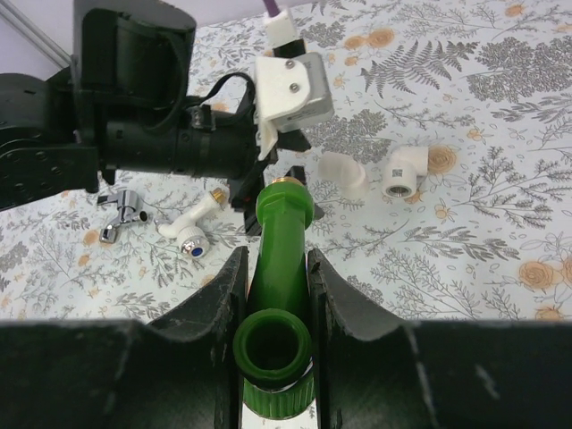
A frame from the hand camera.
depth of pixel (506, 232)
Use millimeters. 354 mm
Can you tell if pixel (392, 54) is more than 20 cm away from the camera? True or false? True
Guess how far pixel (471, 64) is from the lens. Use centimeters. 45.4 cm
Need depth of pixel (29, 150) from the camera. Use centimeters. 20.5 cm
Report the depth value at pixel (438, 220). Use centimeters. 38.4 cm
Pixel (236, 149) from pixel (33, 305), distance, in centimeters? 49.6 cm
